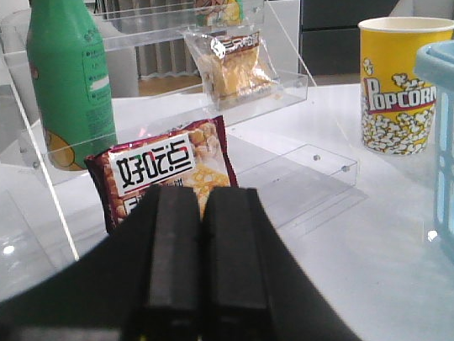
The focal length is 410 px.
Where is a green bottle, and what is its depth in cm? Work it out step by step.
Position in the image: (69, 82)
Endpoints: (28, 58), (103, 45)
Size in the image = sqrt((103 - 28)**2 + (58 - 45)**2) = 76 px
Physical size ~ 6.4 cm
Depth = focal length * physical size / size in the image = 410 * 6.4 / 76 = 34.5 cm
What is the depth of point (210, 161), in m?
0.397
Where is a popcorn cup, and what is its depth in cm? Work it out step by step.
Position in the image: (397, 82)
Endpoints: (407, 16), (407, 155)
Size in the image = 155 - 16 = 139 px
Physical size ~ 20.1 cm
Depth = focal length * physical size / size in the image = 410 * 20.1 / 139 = 59.3 cm
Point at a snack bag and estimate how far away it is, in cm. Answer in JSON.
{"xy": [161, 170], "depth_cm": 36.7}
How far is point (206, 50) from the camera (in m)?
0.482
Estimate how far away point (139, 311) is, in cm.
6.8
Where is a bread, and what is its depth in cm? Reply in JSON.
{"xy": [233, 65], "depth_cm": 48.0}
